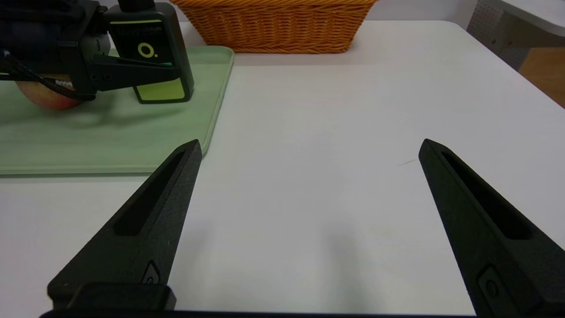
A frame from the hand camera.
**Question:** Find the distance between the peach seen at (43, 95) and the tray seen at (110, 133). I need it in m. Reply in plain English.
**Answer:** The straight-line distance between the peach seen at (43, 95) and the tray seen at (110, 133) is 0.085 m.

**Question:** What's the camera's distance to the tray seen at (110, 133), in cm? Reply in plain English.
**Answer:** The camera is separated from the tray seen at (110, 133) by 30.2 cm.

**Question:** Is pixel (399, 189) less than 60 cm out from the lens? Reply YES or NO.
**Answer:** YES

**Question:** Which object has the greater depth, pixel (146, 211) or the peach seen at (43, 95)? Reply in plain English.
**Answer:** Measured from the camera, the farther of pixel (146, 211) and the peach seen at (43, 95) is the peach seen at (43, 95).

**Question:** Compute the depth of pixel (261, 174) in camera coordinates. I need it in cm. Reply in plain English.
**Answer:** The distance between the lens and pixel (261, 174) is 25.9 cm.

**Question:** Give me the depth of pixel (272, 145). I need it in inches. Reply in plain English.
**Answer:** From the viewpoint of this photo, pixel (272, 145) is 11.3 in away.

